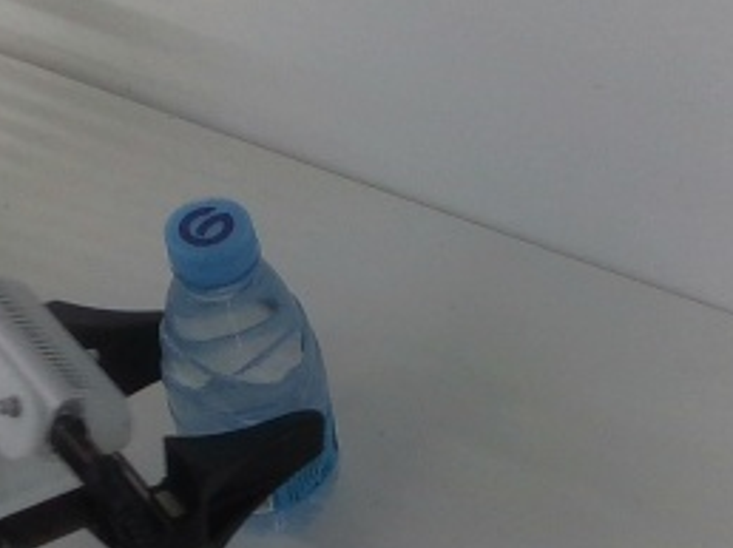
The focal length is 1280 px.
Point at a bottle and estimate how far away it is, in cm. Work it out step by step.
Location: (242, 353)
Edges: (167, 385), (315, 348)
Span in pixels = √((315 − 167)² + (385 − 348)²) = 153 px
Real span ≈ 5.9 cm
Distance = focal length × real span ÷ span in pixels = 1280 × 5.9 ÷ 153 = 49.4 cm
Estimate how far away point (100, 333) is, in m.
0.513
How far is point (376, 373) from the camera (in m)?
0.640
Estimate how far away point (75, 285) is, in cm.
67.8
